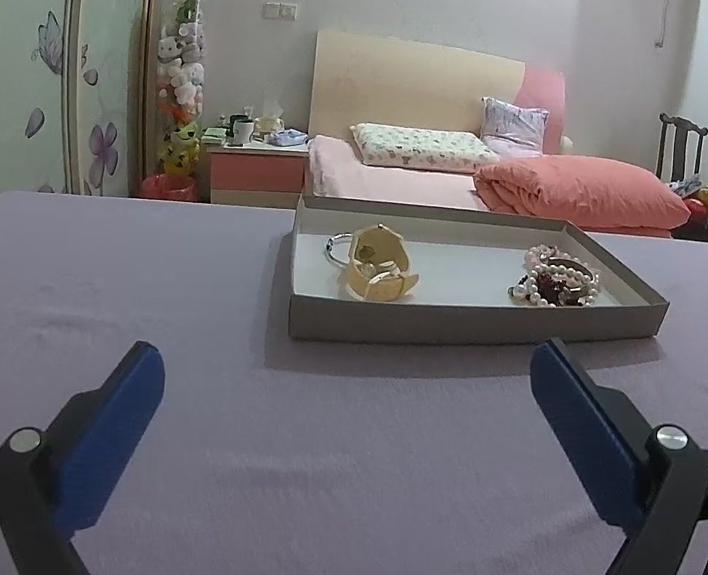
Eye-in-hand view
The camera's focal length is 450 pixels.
Compute the norm of the vector from the tray at [467, 322] to pixel [657, 116]. [cm] Roughly is fine. Say it as you would aloud.
Three hundred twenty-three centimetres
Estimate the camera's range to the tray at [467, 322]. [cm] Roughly is fine. Say it as you would aloud.
Thirty-one centimetres
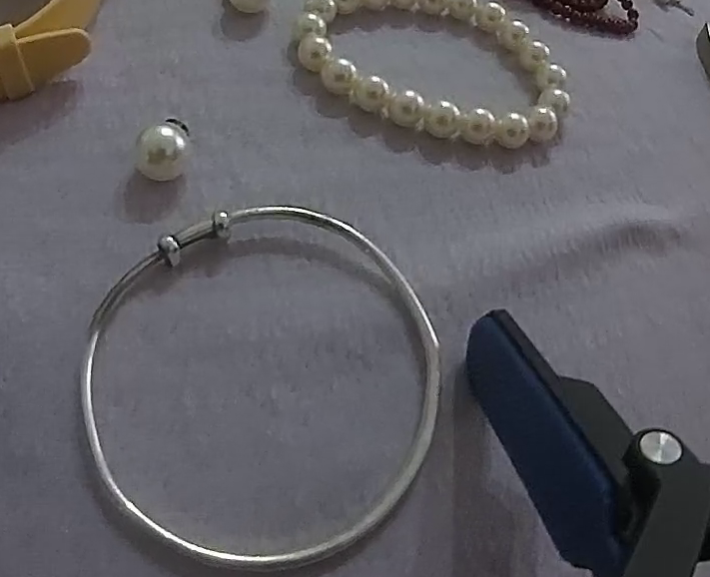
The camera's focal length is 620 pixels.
Compute the norm of the vector from pixel [569, 157] to pixel [314, 491]. [cm] Roughly is fine. Say it as you would aloud.
Eleven centimetres
Estimate the camera's range to pixel [381, 300]. [cm] Roughly is fine. Say it as you would aloud.
Thirteen centimetres
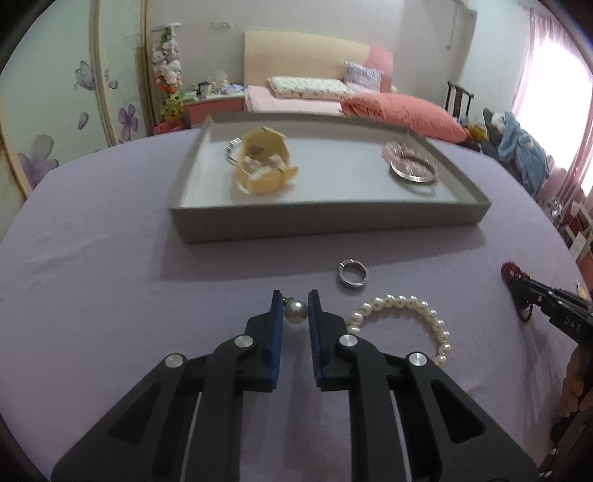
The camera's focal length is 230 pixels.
Compute the norm of the vector from the grey tray at [326, 219] to the dark chair at [458, 98]. [cm] Roughly is fine. Say it as you would aloud.
Two hundred eighty centimetres
Estimate the camera's range to the dark chair at [458, 98]. [cm] Roughly is fine. Say it as you would aloud.
One hundred sixty-five centimetres
